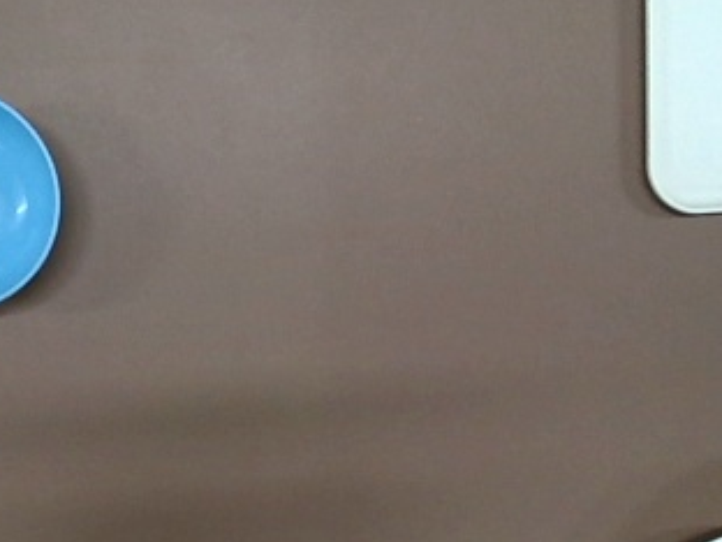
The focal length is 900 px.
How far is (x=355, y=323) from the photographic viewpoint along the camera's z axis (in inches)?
24.02

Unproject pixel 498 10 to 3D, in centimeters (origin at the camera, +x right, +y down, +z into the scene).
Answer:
(8.7, -16.8, 61.3)

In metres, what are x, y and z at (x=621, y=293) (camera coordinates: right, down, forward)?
(0.174, 0.016, 0.640)

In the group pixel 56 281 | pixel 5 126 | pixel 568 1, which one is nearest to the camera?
pixel 5 126

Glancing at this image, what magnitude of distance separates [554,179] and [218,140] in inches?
8.86

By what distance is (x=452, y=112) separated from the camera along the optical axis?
2.008 feet

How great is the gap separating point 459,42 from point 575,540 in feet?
1.156

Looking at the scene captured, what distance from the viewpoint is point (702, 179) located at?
640 mm

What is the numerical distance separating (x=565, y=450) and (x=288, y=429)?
19.5 cm

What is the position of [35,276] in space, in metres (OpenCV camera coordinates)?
(-0.215, 0.003, 0.572)

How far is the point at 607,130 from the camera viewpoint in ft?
2.068

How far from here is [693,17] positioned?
0.634 metres

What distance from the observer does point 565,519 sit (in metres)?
0.646

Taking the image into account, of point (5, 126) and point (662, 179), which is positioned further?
point (662, 179)

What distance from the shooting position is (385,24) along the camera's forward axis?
60.1 centimetres

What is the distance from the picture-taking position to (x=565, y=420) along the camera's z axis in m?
0.640

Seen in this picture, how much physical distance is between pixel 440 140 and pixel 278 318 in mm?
159

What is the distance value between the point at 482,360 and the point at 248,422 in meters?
0.165

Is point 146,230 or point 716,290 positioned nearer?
point 146,230

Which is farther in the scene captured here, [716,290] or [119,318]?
[716,290]

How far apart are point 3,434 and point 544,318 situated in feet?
1.235

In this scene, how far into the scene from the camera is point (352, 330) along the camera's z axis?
24.03 inches

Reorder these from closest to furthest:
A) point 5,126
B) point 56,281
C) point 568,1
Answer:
point 5,126 → point 56,281 → point 568,1
